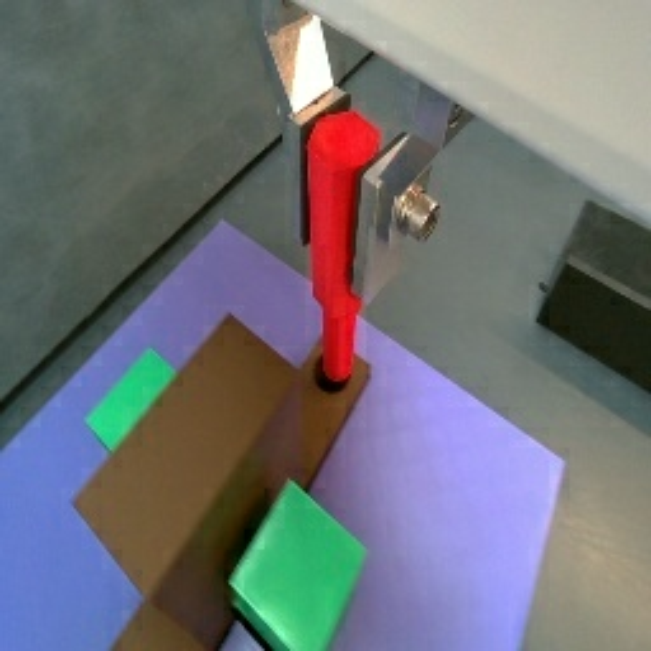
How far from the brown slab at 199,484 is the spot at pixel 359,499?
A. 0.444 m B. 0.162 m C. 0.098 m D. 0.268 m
C
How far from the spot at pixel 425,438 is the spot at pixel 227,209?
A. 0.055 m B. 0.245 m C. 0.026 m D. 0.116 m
B
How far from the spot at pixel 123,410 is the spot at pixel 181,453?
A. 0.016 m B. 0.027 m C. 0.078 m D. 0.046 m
D
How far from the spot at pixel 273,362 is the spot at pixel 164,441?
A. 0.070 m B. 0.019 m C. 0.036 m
C
